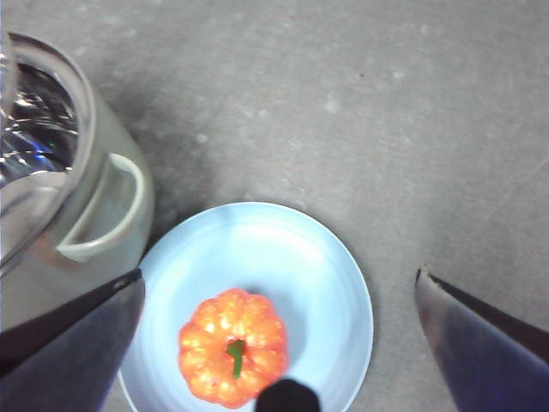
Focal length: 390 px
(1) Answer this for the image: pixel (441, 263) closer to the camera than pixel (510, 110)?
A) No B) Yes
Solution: B)
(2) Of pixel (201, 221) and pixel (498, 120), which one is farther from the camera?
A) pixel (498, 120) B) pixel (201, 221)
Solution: A)
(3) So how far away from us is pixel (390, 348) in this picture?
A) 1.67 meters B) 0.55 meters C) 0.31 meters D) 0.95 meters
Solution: C)
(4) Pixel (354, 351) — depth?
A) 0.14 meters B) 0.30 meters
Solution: B)
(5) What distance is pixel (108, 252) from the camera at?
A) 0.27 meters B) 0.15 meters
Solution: A)
